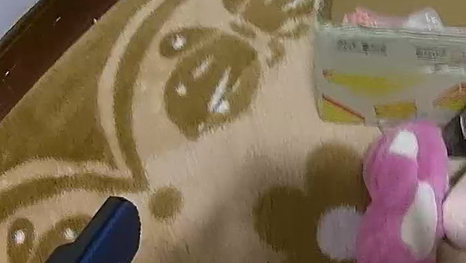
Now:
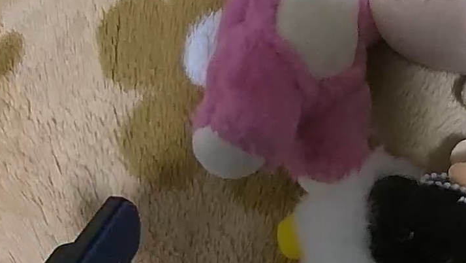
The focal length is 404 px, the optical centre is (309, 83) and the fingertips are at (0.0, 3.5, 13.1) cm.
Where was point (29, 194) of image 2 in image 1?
out of view
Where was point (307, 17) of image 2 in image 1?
[415, 229]
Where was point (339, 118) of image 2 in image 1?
out of view
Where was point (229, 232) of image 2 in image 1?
out of view
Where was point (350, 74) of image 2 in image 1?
[429, 257]
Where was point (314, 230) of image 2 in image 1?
out of view
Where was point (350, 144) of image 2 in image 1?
out of view
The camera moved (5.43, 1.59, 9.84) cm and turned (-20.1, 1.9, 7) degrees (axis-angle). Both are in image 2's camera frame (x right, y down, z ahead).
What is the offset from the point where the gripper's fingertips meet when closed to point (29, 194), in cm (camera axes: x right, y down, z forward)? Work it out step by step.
Match in image 1: out of view, so can't triangulate
Depth by eye ≈ 14.6 cm
Right of the camera ≈ -12.8 cm
Down from the camera ≈ 5.0 cm
From the fingertips = (right, down, depth) - fingertips = (-12.8, 5.0, 14.6) - (0.0, 3.5, 13.1) = (-12.8, 1.5, 1.5) cm
Between the fingers? no
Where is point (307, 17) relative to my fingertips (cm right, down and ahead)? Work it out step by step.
Match in image 1: (415, 229)
Lens distortion: too large to triangulate
Depth by eye ≈ 11.2 cm
Right of the camera = (x - centre x) × depth / focal length = (307 - 309) × 11.2 / 404 = -0.1 cm
Down from the camera = (y - centre y) × depth / focal length = (17 - 83) × 11.2 / 404 = -1.8 cm
From the fingertips = (right, down, depth) - fingertips = (-0.1, -1.8, 11.2) - (0.0, 3.5, 13.1) = (-0.1, -5.3, -1.9) cm
Between the fingers? no
